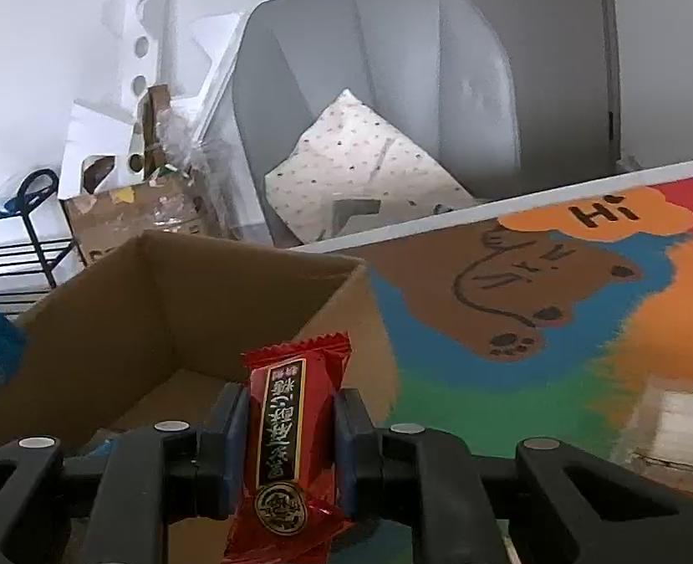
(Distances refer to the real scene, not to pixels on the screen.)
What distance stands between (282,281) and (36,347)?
0.136 m

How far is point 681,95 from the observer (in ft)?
5.110

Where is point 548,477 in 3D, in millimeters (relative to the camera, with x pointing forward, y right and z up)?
(82, 29, -28)

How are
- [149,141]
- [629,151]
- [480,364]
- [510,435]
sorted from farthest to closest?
[629,151] > [149,141] > [480,364] > [510,435]

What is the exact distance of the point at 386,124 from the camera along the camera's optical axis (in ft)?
3.401

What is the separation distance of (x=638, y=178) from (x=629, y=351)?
263 millimetres

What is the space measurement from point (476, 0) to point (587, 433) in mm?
1798

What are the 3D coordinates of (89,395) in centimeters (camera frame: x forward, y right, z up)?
(33.6, -14.7, -6.7)

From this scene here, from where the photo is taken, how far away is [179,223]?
173.0 cm

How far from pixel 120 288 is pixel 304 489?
266mm

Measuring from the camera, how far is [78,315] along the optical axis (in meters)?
0.322

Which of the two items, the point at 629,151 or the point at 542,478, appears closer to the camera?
the point at 542,478

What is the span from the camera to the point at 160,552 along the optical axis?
0.062 meters

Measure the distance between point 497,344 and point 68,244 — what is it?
6.009 feet

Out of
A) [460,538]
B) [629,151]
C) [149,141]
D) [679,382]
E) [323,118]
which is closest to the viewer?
[460,538]

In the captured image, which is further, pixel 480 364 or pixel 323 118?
pixel 323 118

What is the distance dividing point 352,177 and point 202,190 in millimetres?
856

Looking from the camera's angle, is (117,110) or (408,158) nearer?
(408,158)

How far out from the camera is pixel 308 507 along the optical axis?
111 mm

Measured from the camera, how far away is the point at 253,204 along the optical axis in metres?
2.047

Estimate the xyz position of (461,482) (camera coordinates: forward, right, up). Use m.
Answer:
(0.082, 0.016, -0.028)

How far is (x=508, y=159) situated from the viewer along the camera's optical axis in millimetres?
1024

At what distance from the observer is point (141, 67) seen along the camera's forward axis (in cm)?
171.4
